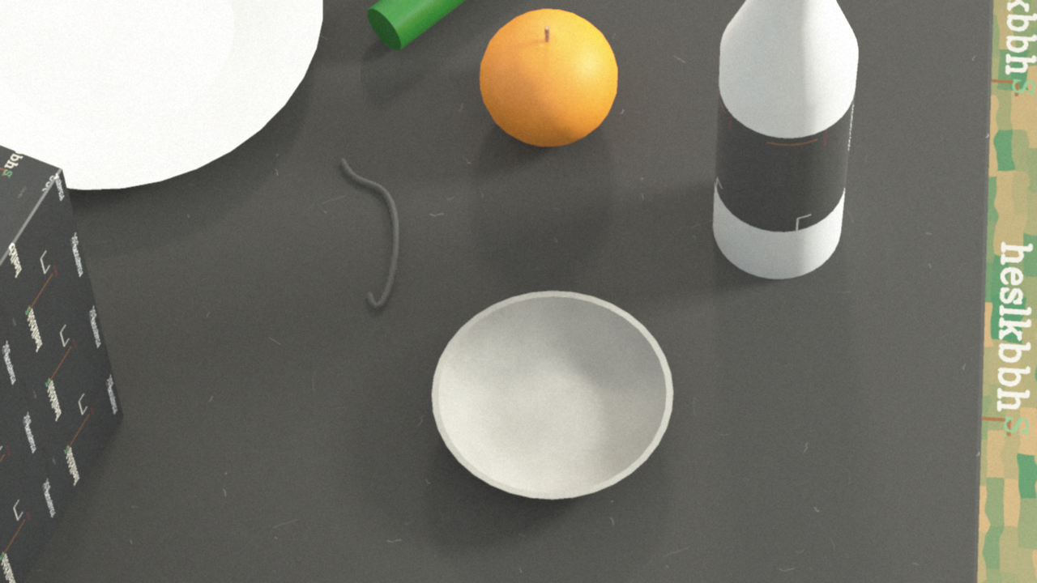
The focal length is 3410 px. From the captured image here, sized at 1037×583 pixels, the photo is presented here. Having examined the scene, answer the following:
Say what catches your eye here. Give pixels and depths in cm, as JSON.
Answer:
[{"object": "bowl", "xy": [552, 394], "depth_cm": 155.3}]

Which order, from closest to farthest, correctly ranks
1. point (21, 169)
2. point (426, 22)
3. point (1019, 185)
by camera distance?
point (21, 169), point (426, 22), point (1019, 185)

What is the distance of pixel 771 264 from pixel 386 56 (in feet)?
0.737

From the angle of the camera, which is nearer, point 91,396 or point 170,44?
point 91,396

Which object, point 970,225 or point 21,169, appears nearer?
point 21,169

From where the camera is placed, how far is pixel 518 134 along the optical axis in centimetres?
160.4

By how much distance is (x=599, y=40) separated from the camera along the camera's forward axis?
1.601 metres

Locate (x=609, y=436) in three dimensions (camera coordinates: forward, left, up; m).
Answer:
(1.541, -0.041, -0.066)

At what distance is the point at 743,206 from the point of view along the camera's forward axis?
1.547 meters

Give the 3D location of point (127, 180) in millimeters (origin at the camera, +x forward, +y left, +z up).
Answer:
(1605, 184, 52)

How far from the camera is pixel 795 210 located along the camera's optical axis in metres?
1.539

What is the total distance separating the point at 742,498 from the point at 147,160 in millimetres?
328

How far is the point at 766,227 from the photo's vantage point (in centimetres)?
155.3

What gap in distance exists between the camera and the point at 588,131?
1.609 m

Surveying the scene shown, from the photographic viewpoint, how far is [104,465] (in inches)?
60.79

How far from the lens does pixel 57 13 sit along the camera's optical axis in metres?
1.676

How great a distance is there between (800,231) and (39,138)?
36.7 centimetres

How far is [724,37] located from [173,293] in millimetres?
294
